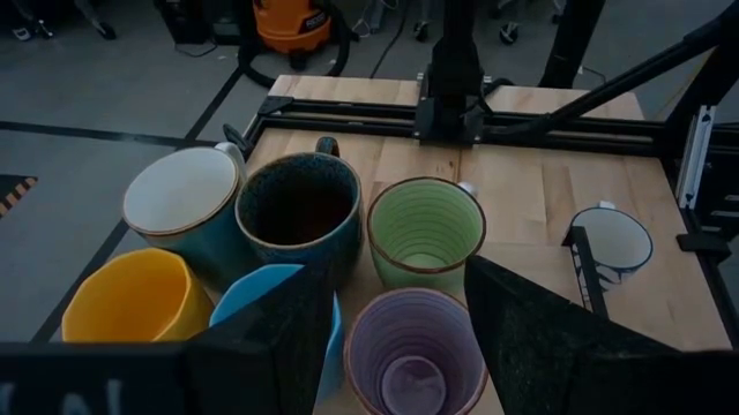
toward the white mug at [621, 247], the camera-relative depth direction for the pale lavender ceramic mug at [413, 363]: farther
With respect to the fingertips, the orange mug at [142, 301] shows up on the left side of the frame.
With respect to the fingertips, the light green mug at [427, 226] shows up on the right side of the frame.
